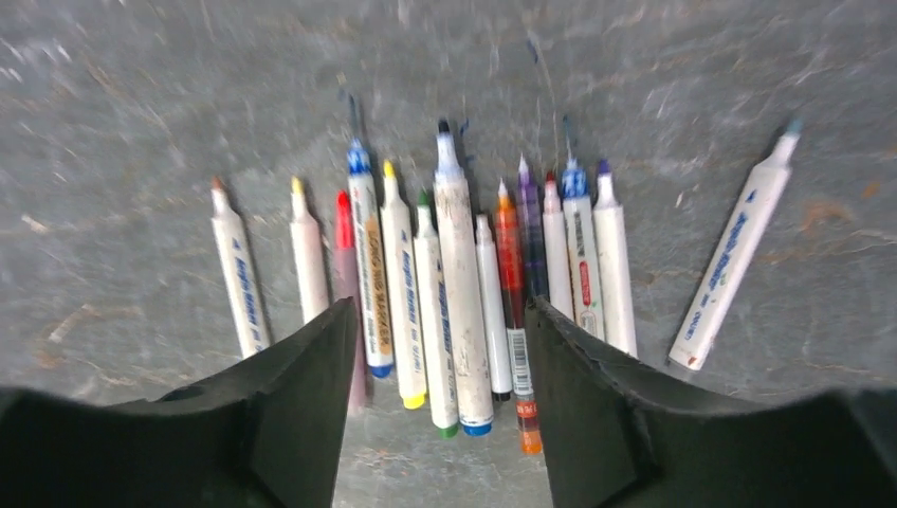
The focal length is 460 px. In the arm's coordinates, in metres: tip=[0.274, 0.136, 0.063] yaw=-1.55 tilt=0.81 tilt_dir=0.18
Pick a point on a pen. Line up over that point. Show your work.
Pen: at (229, 230)
Where the gripper would land: (460, 283)
Offset right in the image ≈ -0.112 m
Offset up in the image ≈ 0.022 m
Image right, in the arm's axes = (cos(yaw), sin(yaw)) = (cos(-1.55), sin(-1.55)) = (0.021, -1.000)
Image up, in the arm's axes = (-sin(yaw), cos(yaw)) = (1.000, 0.021)
Move = offset right · image right + offset up · image up = -0.112 · (0.021, -1.000) + 0.022 · (1.000, 0.021) = (0.020, 0.112) m
Goal = tip + move = (0.274, 0.136) + (0.020, 0.112) = (0.294, 0.248) m
Distance to move = √(0.020² + 0.112²) = 0.114 m
Already lined up (within 0.02 m)? 0.114 ≥ 0.02, so no
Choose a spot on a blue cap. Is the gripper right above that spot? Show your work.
Blue cap: at (477, 431)
Where the gripper would land: (460, 283)
Offset right in the image ≈ 0.008 m
Offset up in the image ≈ -0.065 m
Image right, in the arm's axes = (cos(yaw), sin(yaw)) = (cos(-1.55), sin(-1.55)) = (0.021, -1.000)
Image up, in the arm's axes = (-sin(yaw), cos(yaw)) = (1.000, 0.021)
Move = offset right · image right + offset up · image up = 0.008 · (0.021, -1.000) + (-0.065) · (1.000, 0.021) = (-0.065, -0.009) m
Goal = tip + move = (0.274, 0.136) + (-0.065, -0.009) = (0.209, 0.127) m
Distance to move = √((-0.065)² + (-0.009)²) = 0.066 m
Lined up (within 0.02 m)? 0.066 ≥ 0.02, so no
